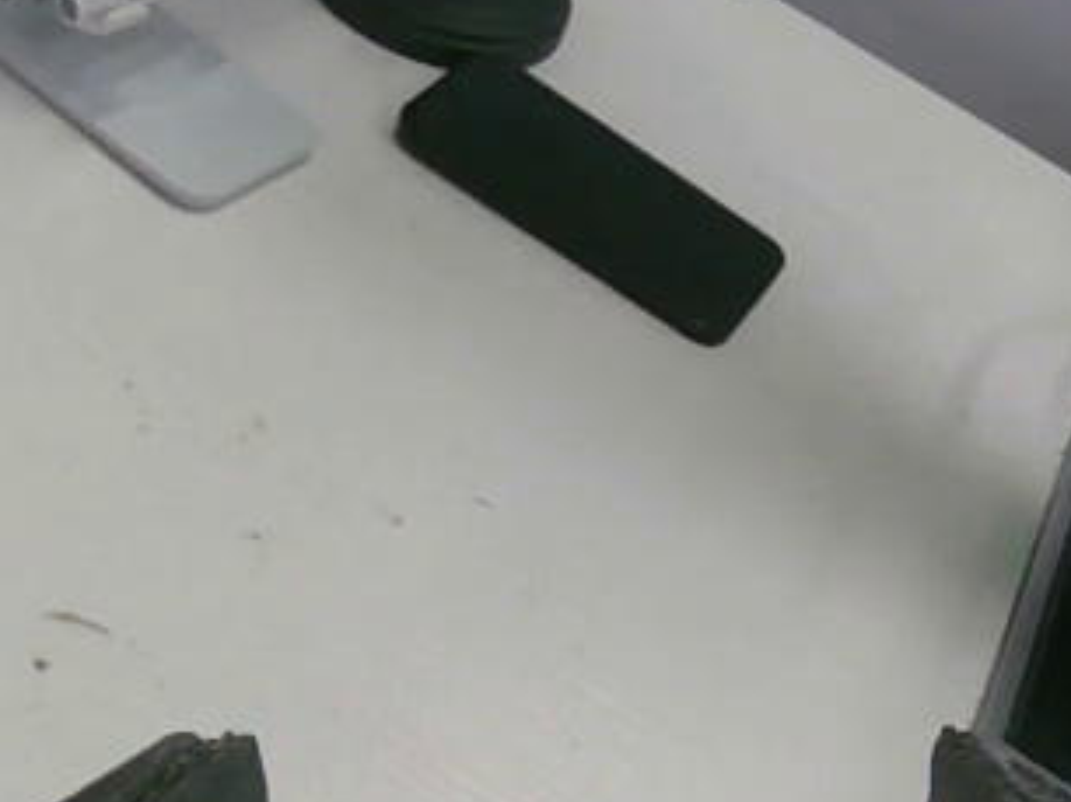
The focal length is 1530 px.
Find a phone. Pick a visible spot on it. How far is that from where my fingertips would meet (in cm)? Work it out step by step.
Where the fingertips would meet: at (587, 769), depth ≈ 14.9 cm
Phone: at (495, 131), depth ≈ 56.8 cm
Ahead = object depth - fingertip depth = 56.8 - 14.9 = 41.9 cm
Right of the fingertips ≈ -3.9 cm
Down from the fingertips ≈ -18.6 cm
Total distance = √(ahead² + right² + down²) = √(41.9² + (-3.9)² + (-18.6)²) = 46.0 cm
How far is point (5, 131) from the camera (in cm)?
48.9
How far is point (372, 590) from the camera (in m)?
0.433
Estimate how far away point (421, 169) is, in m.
0.551
